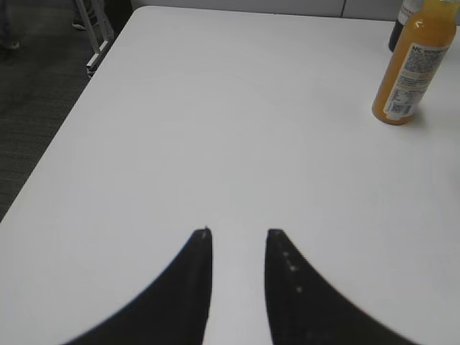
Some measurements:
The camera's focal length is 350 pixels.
Query: what's the in-plane offset to the juice bottle from the tool tip's line
Result: Right by 8.1 inches; up by 1.3 inches
Query: Along the approach axis, how far is the juice bottle ahead of the jaws?
Result: 12.9 inches
